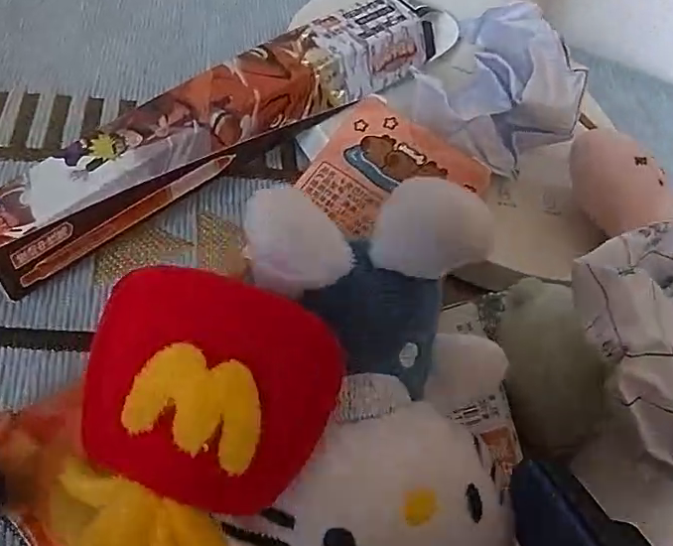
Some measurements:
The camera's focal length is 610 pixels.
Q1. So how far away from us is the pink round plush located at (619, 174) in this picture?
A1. Approx. 16.8 centimeters.

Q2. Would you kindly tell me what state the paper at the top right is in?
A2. It is crumpled up.

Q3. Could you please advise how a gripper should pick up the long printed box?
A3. Grip it gently across its narrow width near the middle, so that it stays balanced and isn't crushed.

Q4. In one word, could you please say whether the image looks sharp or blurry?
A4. Blurry

